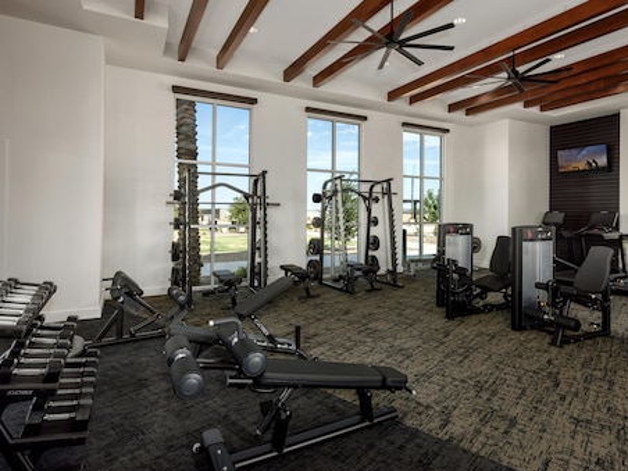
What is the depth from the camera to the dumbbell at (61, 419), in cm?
196.2
